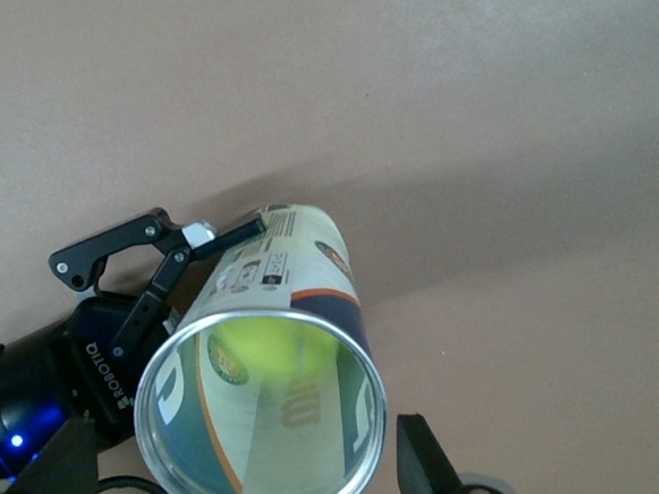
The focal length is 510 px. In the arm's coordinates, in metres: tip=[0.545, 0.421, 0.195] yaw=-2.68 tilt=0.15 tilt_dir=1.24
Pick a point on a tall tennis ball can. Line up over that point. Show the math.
Tall tennis ball can: pixel (260, 407)
Going straight down, the gripper lands at: (272, 332)
Gap right in the picture ≈ -0.003 m
Gap up in the picture ≈ -0.026 m
Picture right, in the arm's axes = (cos(yaw), sin(yaw)) = (cos(-2.68), sin(-2.68)) = (-0.895, -0.445)
Picture up, in the arm's axes = (-sin(yaw), cos(yaw)) = (0.445, -0.895)
Move = gap right * picture right + gap up * picture up = -0.003 * (-0.895, -0.445) + (-0.026) * (0.445, -0.895) = (-0.009, 0.025) m
Goal = tip + move = (0.545, 0.421) + (-0.009, 0.025) = (0.536, 0.446) m
Distance to move = sqrt((-0.009)^2 + 0.025^2) = 0.027 m
Already lined up (within 0.02 m)? 0.027 >= 0.02, so no
